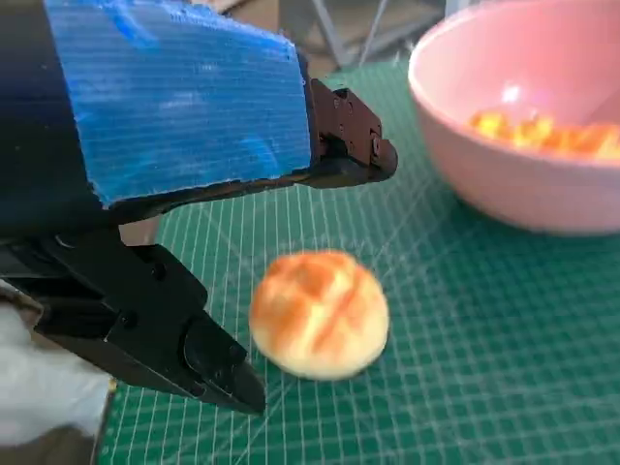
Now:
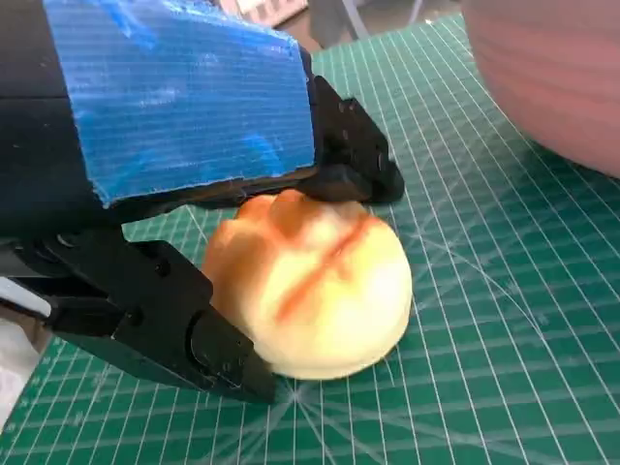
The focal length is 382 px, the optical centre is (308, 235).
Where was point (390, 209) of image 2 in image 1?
[359, 241]
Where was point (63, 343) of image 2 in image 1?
hidden
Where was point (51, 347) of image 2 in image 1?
hidden
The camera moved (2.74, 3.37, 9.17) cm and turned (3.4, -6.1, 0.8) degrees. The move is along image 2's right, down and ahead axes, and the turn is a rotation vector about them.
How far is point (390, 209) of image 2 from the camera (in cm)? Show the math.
Same point in image 1: (359, 241)
Lens distortion: small
Without the rotation = (359, 241) rotated by (-3.4, 6.1, -0.8) degrees = (402, 263)
Shift in y = 263 − 209 = 54 px
Pixels from centre = 263 − 235 = 28 px
Depth = (focal length × move down − pixels from centre × move ahead) ÷ shift = (382 × 3.37 − 28 × 9.17) ÷ 54 = (1287.34 − 256.76) ÷ 54 = 1030.58 ÷ 54 = 19.1 cm
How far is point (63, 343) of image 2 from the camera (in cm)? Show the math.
Same point in image 1: hidden, so can't triangulate
Depth ≈ 18.3 cm
